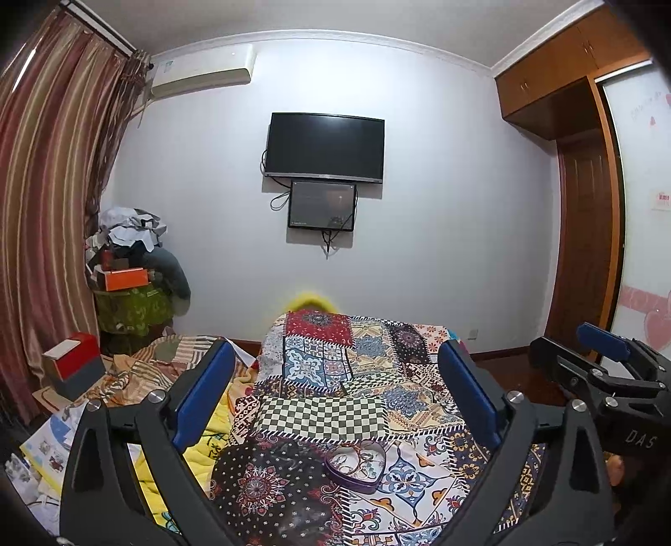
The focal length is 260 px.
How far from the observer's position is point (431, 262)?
5.516 feet

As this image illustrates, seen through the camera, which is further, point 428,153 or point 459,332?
point 459,332

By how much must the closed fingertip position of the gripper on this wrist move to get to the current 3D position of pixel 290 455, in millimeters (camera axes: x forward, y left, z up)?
(221, 78, -279)

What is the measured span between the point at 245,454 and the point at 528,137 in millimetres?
2699

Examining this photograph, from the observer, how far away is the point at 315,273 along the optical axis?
1.643m

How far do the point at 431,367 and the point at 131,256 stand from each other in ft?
5.304

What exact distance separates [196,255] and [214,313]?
0.420 meters

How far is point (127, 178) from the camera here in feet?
4.646

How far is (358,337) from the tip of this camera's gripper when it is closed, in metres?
0.813

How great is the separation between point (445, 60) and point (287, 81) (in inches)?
51.14

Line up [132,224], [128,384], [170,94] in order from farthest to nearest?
[170,94]
[132,224]
[128,384]

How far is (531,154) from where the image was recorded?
5.286 feet

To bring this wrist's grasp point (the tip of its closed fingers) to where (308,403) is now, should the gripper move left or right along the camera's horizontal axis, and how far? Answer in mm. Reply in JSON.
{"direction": "left", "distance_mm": 58}

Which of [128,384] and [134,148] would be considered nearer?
[128,384]

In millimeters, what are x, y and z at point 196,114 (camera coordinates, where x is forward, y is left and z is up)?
(1412, 1019, 1135)

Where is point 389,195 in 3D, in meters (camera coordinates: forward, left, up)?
(1.592, -0.341, 0.484)

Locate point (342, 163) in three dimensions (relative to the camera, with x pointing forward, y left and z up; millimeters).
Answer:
(1477, -33, 653)

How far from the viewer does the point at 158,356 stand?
86.3cm

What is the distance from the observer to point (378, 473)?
30.6 centimetres

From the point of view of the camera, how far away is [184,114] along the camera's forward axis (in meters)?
1.403

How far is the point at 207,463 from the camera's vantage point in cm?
35.0

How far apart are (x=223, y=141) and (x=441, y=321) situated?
199.9 cm

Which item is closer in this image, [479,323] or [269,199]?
[269,199]

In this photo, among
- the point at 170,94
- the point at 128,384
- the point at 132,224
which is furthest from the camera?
the point at 170,94

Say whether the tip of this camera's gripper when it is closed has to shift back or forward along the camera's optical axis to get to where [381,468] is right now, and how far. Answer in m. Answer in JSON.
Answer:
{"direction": "forward", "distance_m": 0.182}

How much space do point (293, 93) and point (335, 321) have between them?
1509 mm

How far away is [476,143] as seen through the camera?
156.9 cm
